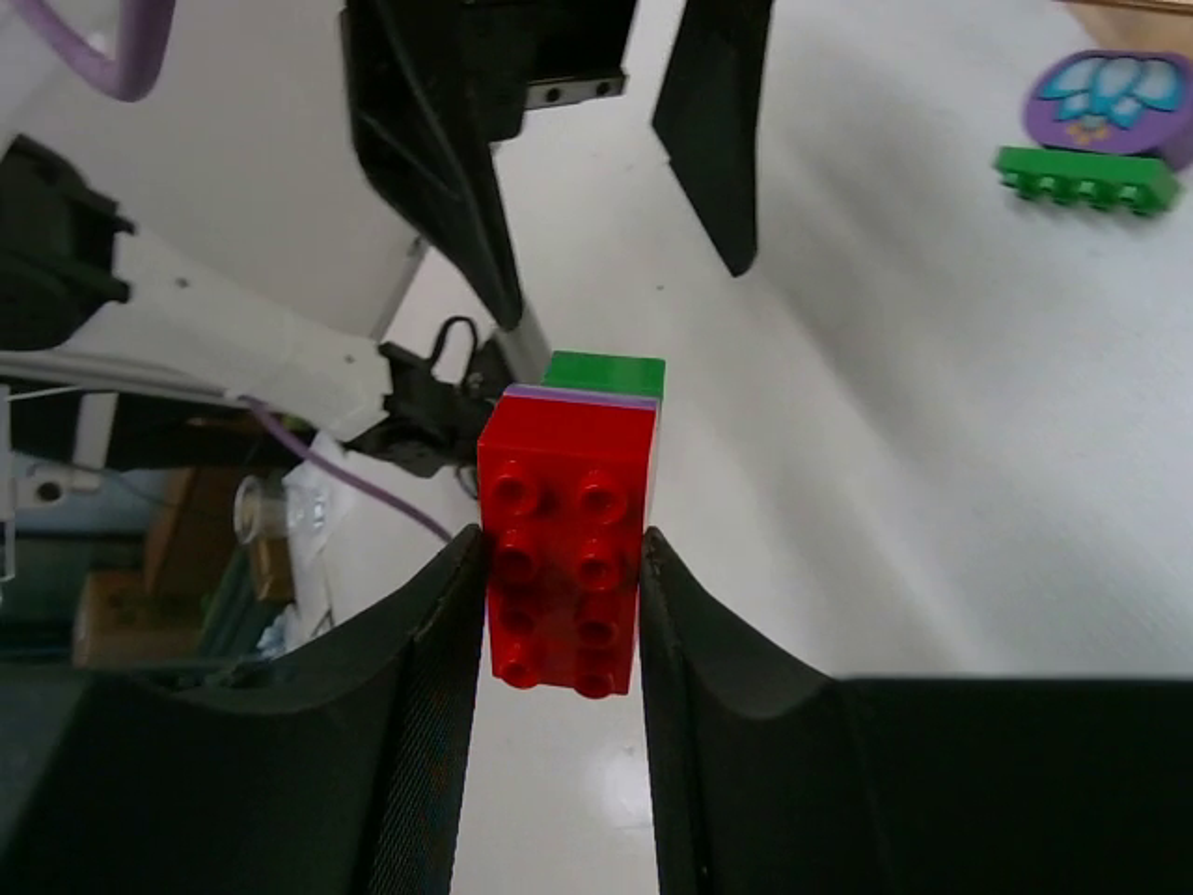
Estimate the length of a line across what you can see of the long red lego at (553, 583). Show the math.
Physical span ≈ 5.9 cm
Endpoints: (544, 683), (570, 402)
Apparent span = √((570 − 544)² + (683 − 402)²) = 282 px
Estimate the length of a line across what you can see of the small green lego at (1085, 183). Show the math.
Physical span ≈ 1.9 cm
Endpoints: (1084, 203), (1088, 154)
Apparent span = √((1088 − 1084)² + (203 − 154)²) = 49 px
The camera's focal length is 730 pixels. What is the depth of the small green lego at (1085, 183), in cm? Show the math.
Depth = focal length × physical span ÷ apparent span = 730 × 1.9 ÷ 49 = 28.3 cm
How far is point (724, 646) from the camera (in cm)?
8.6
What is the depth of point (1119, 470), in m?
0.295
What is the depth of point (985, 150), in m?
0.354
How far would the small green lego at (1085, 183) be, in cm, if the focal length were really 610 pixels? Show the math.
Depth = focal length × physical span ÷ apparent span = 610 × 1.9 ÷ 49 = 23.7 cm
